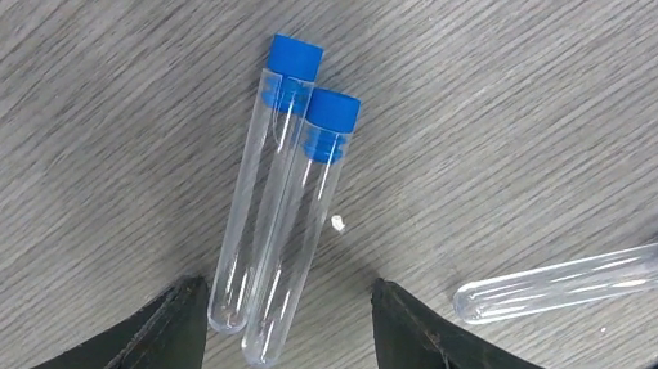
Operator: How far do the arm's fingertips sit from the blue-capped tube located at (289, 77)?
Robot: The gap is 6.1 centimeters.
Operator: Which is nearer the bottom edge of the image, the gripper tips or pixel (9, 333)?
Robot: Pixel (9, 333) is closer to the bottom edge than the gripper tips.
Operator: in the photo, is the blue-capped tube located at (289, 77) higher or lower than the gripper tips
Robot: In the photo, the blue-capped tube located at (289, 77) appears higher than the gripper tips.
